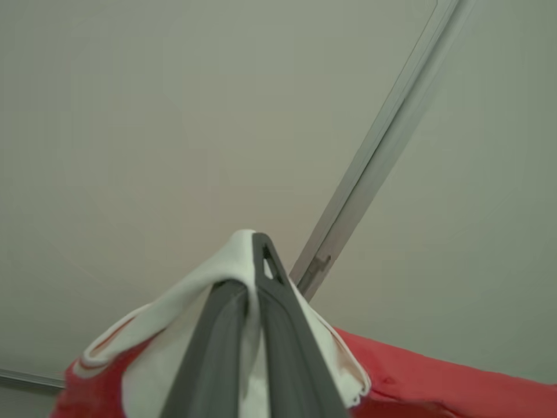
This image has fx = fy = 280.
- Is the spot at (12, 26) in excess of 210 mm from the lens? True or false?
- true
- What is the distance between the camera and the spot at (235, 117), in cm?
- 40.4 cm
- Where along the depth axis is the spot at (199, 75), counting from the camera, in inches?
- 14.7 in
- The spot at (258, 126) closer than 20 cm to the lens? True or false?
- false
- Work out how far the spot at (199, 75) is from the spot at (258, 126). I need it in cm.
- 10.3 cm
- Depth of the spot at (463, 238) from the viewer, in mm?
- 603 mm
